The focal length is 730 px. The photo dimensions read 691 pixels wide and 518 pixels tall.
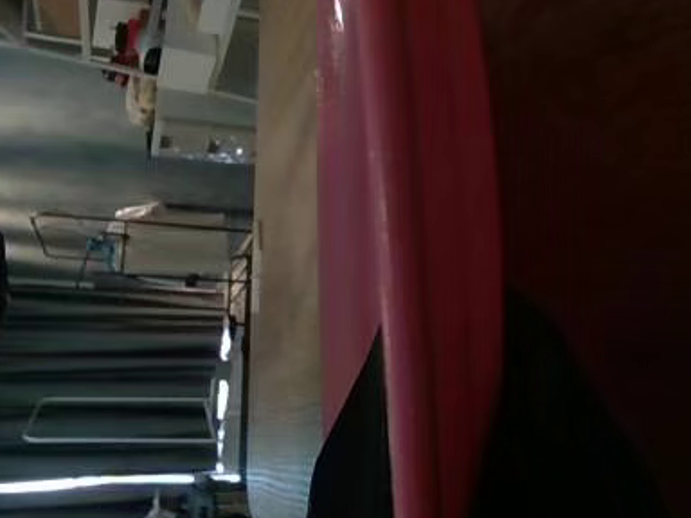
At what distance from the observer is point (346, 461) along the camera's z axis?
71mm

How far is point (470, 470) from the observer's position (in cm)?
6.8

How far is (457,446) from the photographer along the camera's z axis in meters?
0.066

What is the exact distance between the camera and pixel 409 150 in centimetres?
6.0

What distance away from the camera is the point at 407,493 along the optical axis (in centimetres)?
6.2

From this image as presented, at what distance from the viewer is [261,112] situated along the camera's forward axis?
0.457m

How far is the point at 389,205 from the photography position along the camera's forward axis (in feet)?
0.199

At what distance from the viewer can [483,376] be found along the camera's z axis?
0.071m

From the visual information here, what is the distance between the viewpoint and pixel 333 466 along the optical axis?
2.82 inches
